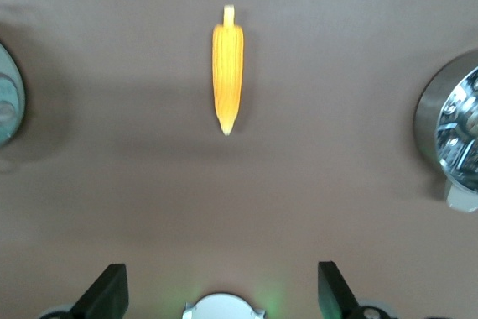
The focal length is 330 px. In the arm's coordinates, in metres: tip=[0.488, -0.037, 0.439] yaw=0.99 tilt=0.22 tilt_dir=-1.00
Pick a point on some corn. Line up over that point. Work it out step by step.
Corn: pixel (227, 50)
Where the gripper would land: (258, 104)
Gap right in the image: about -0.048 m
Gap up in the image: about 0.095 m
Image right, in the arm's axes = (cos(yaw), sin(yaw)) = (cos(0.99), sin(0.99)) = (0.549, 0.836)
Image up, in the arm's axes = (-sin(yaw), cos(yaw)) = (-0.836, 0.549)
Move = gap right * image right + gap up * image up = -0.048 * (0.549, 0.836) + 0.095 * (-0.836, 0.549) = (-0.106, 0.012) m
Goal = tip + move = (0.488, -0.037) + (-0.106, 0.012) = (0.382, -0.025) m
Length of the move = sqrt((-0.106)^2 + 0.012^2) = 0.107 m
Lined up already (within 0.02 m)? 0.107 >= 0.02, so no
